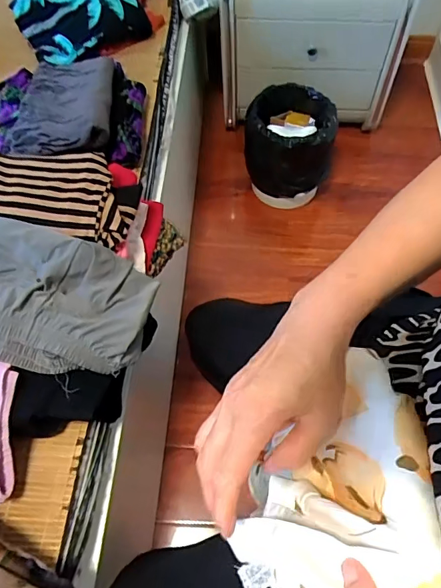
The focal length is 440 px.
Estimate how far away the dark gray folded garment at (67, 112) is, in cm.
78.4
